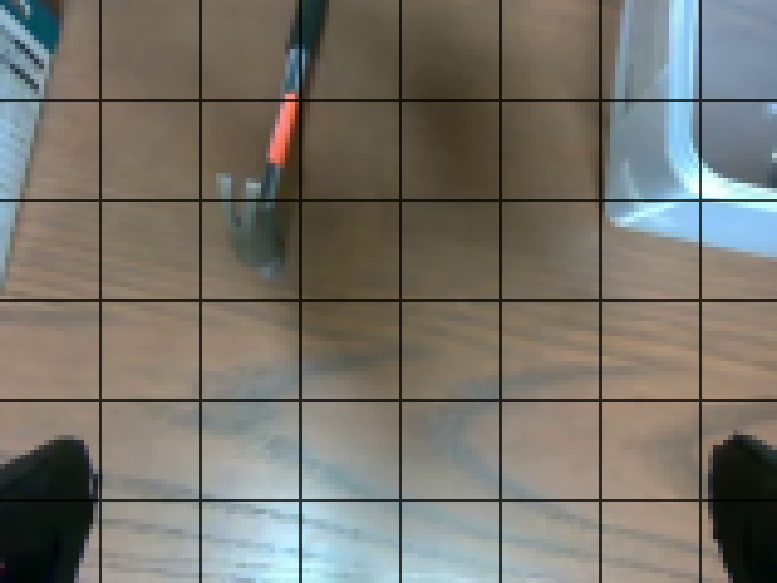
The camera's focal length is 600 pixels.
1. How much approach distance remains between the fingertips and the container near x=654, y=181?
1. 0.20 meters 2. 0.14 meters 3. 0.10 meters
2
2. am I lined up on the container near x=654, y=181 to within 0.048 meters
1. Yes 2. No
2
